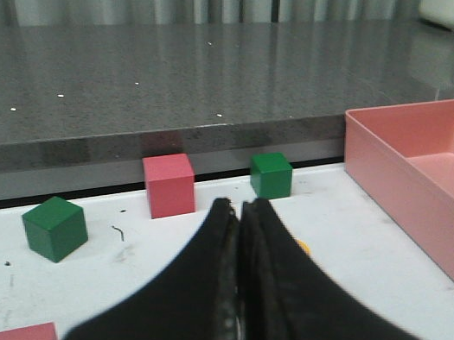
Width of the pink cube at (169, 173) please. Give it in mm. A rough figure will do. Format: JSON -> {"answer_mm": 59}
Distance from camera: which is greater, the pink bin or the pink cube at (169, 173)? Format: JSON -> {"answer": "pink bin"}
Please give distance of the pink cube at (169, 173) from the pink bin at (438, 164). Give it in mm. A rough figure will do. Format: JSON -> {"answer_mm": 463}
